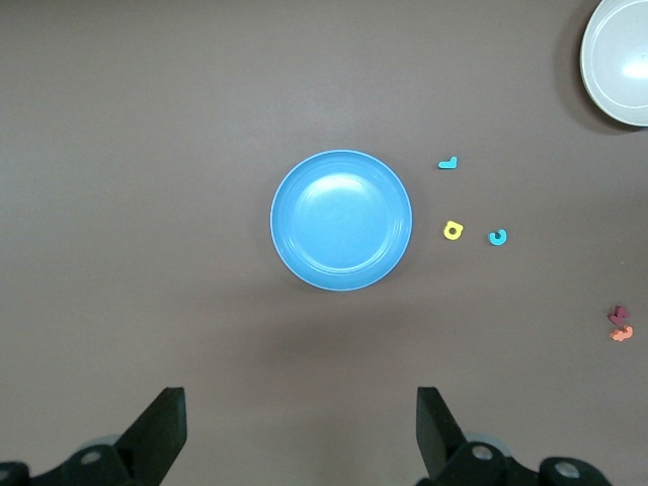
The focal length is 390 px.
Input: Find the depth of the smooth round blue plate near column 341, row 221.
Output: 56.5 centimetres
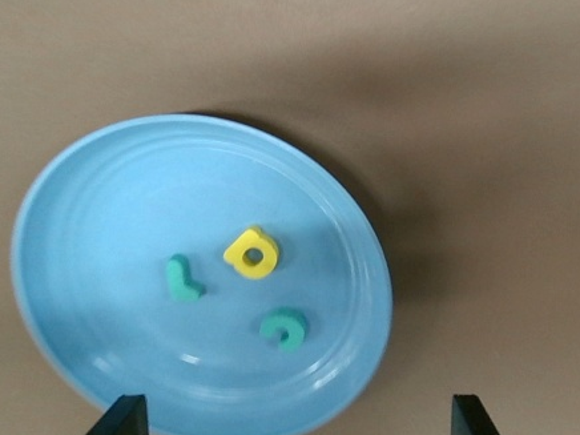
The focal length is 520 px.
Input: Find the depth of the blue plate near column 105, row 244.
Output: 28.4 centimetres
